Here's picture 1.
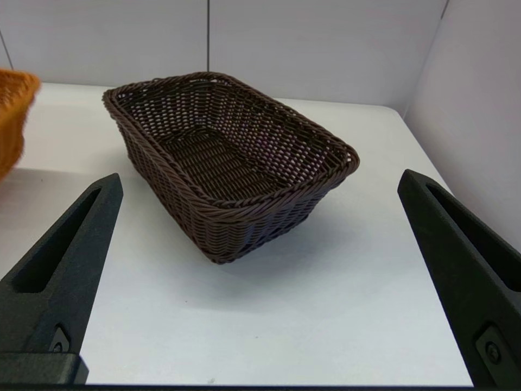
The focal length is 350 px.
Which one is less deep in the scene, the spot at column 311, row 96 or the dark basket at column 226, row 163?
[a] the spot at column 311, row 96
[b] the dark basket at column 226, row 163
b
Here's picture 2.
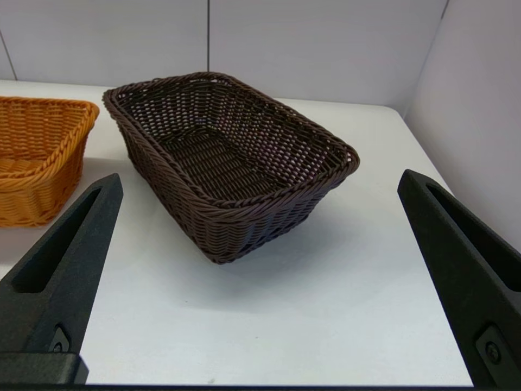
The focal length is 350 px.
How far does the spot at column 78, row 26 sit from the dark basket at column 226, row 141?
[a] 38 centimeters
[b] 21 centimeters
a
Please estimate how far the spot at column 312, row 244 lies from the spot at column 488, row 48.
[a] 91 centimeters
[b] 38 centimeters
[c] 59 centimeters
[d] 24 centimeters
b
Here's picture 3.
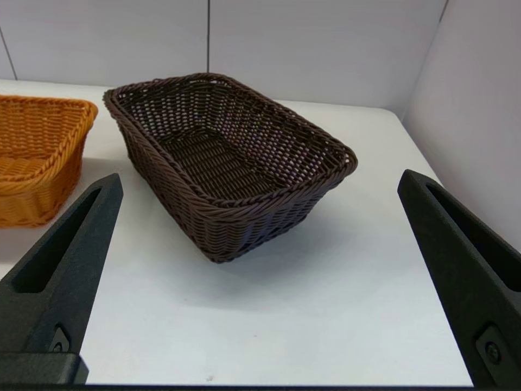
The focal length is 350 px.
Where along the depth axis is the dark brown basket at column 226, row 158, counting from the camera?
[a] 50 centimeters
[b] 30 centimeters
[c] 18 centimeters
a
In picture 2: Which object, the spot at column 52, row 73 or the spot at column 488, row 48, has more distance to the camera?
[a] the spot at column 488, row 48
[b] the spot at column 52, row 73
b
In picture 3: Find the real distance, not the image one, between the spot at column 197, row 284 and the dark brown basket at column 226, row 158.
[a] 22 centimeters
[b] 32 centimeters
a
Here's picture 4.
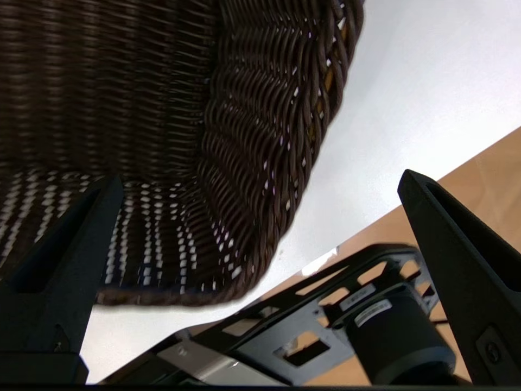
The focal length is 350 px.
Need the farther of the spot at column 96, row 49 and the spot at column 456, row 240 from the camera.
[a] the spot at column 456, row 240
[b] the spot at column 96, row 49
b
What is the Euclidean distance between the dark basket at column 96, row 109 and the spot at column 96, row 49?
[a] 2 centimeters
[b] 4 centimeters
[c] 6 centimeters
b
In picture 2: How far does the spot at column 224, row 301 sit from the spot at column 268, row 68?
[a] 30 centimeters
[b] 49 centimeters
b
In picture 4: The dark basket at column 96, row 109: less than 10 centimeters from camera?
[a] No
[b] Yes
a
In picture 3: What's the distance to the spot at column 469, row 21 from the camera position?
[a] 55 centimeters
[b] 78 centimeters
a
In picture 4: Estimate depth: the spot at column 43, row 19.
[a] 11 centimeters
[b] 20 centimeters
b
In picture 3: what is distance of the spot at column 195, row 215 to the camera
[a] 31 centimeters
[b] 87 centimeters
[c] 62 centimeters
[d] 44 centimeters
a
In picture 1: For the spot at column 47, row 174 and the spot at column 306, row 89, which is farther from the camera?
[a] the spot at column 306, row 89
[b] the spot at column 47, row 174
a
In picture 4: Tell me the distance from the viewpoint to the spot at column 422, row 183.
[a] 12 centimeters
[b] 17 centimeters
a
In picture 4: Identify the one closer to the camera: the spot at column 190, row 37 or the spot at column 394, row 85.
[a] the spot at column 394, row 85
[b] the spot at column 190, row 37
b
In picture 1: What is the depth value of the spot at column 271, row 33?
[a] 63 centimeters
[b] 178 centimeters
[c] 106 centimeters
a
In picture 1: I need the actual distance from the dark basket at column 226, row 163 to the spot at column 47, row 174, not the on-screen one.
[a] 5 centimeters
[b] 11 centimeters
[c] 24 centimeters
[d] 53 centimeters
c
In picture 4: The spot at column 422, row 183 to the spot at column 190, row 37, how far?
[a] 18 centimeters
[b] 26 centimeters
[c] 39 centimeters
a
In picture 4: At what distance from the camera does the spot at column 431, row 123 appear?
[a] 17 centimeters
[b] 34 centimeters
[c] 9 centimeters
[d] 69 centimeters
b
